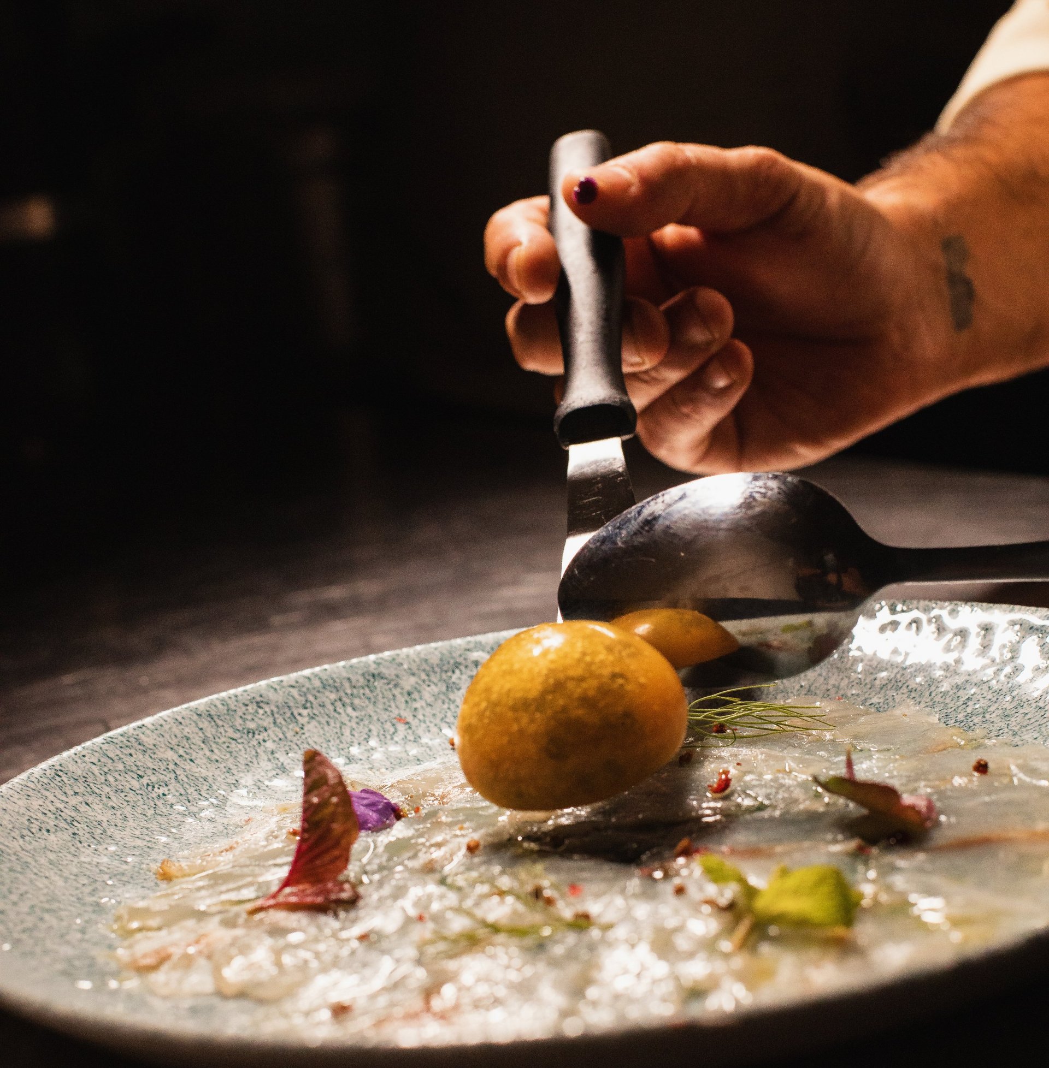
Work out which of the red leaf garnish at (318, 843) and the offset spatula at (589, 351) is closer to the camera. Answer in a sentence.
Looking at the red leaf garnish at (318, 843) and the offset spatula at (589, 351), what sits nearer the lens is the red leaf garnish.
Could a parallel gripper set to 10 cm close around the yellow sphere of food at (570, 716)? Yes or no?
Yes.
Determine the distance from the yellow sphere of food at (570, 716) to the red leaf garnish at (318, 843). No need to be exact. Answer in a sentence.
Going straight from the yellow sphere of food at (570, 716) to the red leaf garnish at (318, 843) covers 7 cm.
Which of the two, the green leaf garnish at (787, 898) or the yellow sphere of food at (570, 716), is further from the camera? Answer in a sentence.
Comparing the yellow sphere of food at (570, 716) and the green leaf garnish at (787, 898), the more distant object is the yellow sphere of food.
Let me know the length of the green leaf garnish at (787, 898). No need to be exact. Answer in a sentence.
A ruler laid along the green leaf garnish at (787, 898) would read about 3 cm.
